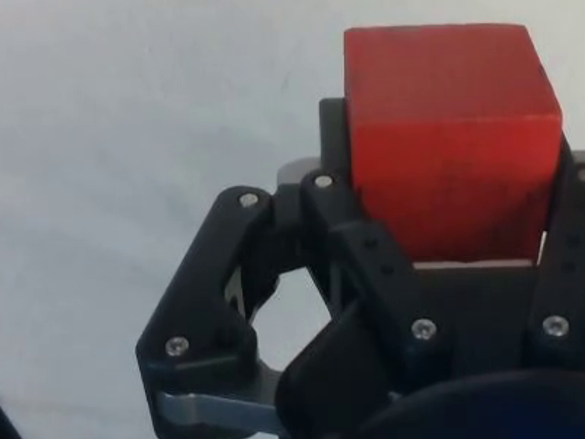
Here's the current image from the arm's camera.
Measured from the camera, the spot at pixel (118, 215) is 63cm away.
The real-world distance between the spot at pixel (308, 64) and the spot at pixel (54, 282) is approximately 27cm.
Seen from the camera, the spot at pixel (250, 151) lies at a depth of 59cm.
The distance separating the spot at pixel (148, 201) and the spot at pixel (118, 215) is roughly 3cm.
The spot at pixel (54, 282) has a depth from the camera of 67cm.
